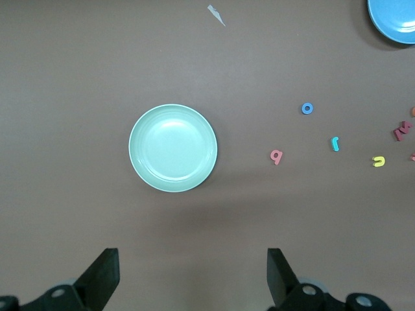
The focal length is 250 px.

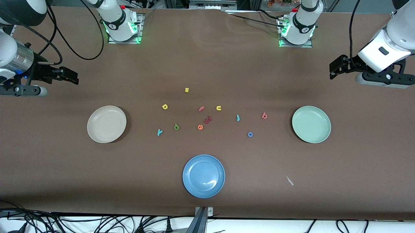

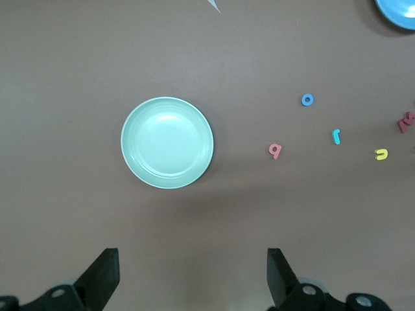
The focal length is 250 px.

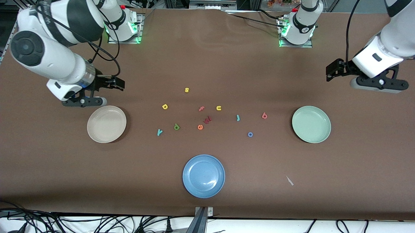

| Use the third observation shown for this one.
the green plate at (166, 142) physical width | 20 centimetres |
